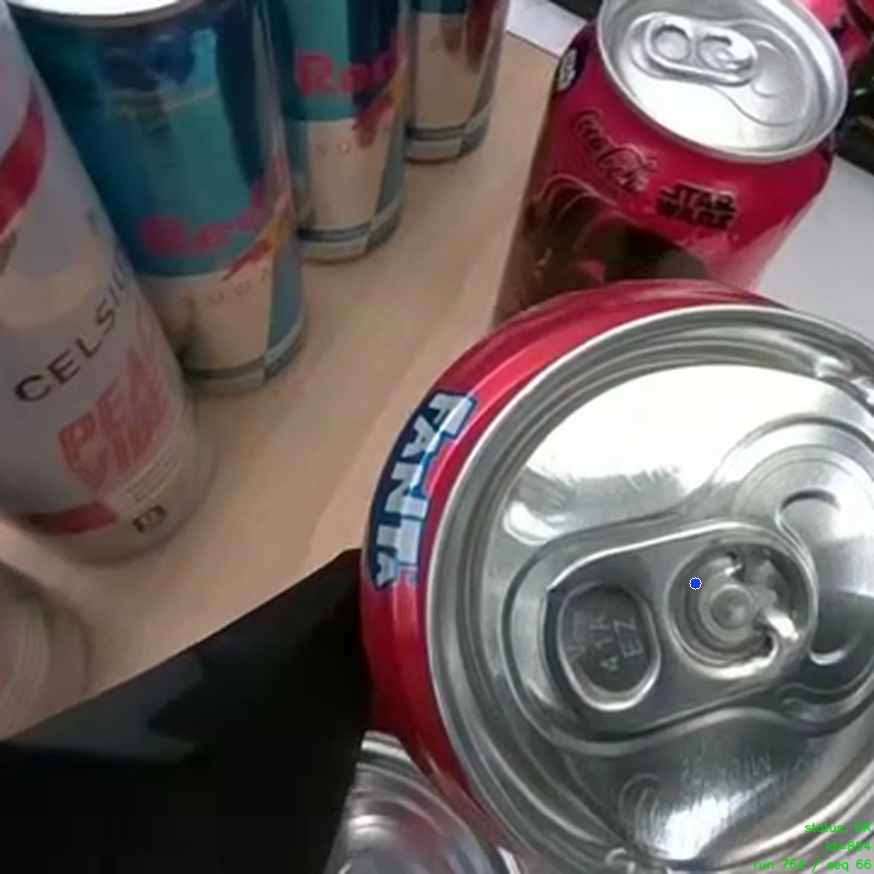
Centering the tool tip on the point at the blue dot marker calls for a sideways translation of 0.6 centimetres to the right.
